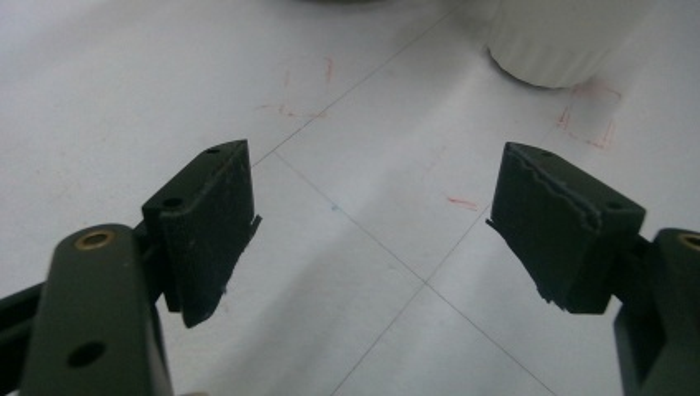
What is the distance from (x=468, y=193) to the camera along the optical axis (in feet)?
0.541

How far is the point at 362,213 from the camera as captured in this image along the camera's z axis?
0.159 m

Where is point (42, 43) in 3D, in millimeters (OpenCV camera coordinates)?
(-175, -88, 202)

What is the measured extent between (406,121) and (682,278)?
137 mm

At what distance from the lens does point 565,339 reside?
136 millimetres

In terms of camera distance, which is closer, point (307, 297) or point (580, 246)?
point (580, 246)

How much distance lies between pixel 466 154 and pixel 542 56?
0.061m

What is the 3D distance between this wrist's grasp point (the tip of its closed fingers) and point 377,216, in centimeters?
5.3

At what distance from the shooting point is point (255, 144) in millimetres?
174

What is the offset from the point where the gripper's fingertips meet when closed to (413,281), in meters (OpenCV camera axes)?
(0.021, 0.038, 0.037)

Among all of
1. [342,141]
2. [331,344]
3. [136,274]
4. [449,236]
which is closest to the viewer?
[136,274]

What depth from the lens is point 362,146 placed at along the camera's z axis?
17.6 cm

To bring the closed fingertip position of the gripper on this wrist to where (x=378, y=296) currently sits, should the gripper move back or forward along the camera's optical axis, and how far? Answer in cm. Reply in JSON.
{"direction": "forward", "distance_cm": 3.4}

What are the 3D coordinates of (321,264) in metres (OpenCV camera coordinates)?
(-0.012, 0.027, 0.147)

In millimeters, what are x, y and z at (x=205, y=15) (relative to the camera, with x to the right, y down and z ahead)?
(-88, -112, 218)

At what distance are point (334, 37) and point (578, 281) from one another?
186 millimetres

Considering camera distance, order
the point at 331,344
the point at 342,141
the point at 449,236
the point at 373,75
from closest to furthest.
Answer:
the point at 331,344 → the point at 449,236 → the point at 342,141 → the point at 373,75

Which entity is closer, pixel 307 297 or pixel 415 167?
pixel 307 297

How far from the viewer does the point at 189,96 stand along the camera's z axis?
187 millimetres

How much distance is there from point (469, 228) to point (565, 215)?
7.9 cm

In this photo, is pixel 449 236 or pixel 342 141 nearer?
pixel 449 236

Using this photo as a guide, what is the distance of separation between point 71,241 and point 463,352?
4.94 inches

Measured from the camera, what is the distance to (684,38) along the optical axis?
0.216m

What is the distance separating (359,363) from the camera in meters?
0.130

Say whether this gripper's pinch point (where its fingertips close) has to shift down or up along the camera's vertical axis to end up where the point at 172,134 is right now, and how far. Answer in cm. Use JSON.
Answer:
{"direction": "up", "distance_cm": 2.7}

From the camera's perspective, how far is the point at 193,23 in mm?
214

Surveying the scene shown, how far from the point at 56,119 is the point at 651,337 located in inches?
9.36
